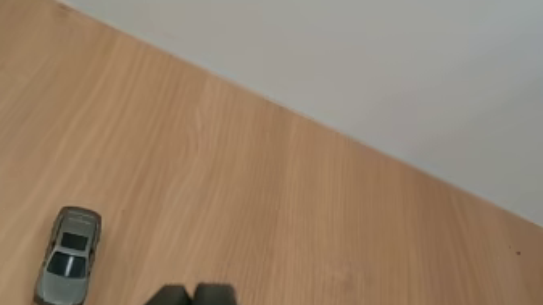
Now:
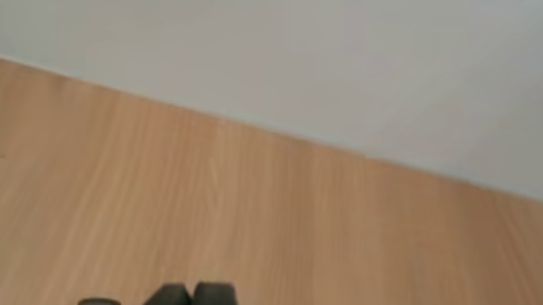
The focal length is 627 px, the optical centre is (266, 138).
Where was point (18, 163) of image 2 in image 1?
[16, 77]
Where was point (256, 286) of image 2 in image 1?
[225, 226]
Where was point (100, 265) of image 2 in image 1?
[83, 181]
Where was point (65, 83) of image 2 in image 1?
[68, 13]
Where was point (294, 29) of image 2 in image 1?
[295, 0]
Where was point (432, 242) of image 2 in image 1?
[388, 219]
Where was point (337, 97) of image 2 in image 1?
[323, 72]
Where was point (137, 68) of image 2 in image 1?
[140, 11]
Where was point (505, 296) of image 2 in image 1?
[446, 276]
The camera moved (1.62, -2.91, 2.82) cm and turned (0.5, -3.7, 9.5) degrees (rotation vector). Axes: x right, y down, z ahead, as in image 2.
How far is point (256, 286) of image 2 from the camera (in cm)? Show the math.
Match in image 1: (225, 226)
Lens distortion: small
With the camera's turn undone = (225, 226) rotated by (-0.5, 3.7, -9.5) degrees = (281, 234)
Parallax in y = 234 − 286 = -52 px
Pixels from centre = 234 − 138 = 96 px
Depth = (focal length × move down − pixels from centre × move ahead) ÷ parallax = (627 × (-2.91) − 96 × 2.82) ÷ (-52) = (-1824.57 − 270.72) ÷ (-52) = -2095.29 ÷ (-52) = 40.3 cm
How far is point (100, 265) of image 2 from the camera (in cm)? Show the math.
Match in image 1: (83, 181)
Lens distortion: small
With the camera's turn undone = (83, 181) rotated by (-0.5, 3.7, -9.5) degrees = (136, 212)
Parallax in y = 212 − 265 = -53 px
Pixels from centre = 212 − 138 = 74 px
Depth = (focal length × move down − pixels from centre × move ahead) ÷ parallax = (627 × (-2.91) − 74 × 2.82) ÷ (-53) = (-1824.57 − 208.68) ÷ (-53) = -2033.25 ÷ (-53) = 38.4 cm
